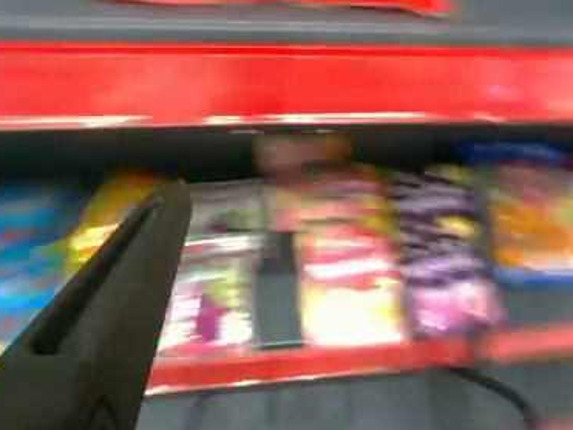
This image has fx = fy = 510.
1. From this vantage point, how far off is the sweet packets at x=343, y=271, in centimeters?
61.4 cm
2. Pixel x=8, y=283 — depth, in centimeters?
60.8 cm
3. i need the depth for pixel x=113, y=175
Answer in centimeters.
71.0 cm
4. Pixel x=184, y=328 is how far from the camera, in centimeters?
58.3 cm
